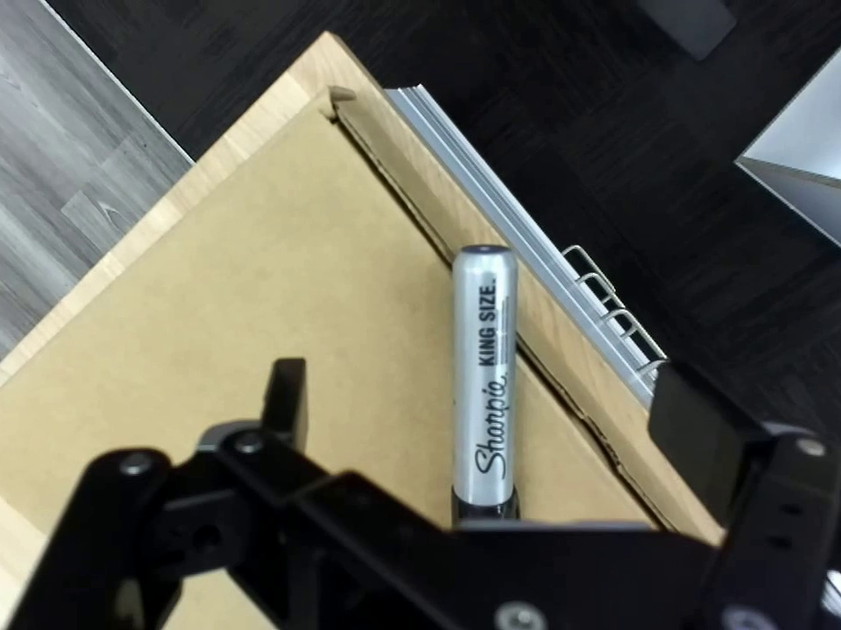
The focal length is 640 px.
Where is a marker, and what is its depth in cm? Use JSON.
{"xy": [484, 377], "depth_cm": 21.6}
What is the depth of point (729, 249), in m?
1.11
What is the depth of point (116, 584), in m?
0.08
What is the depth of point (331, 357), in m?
0.24
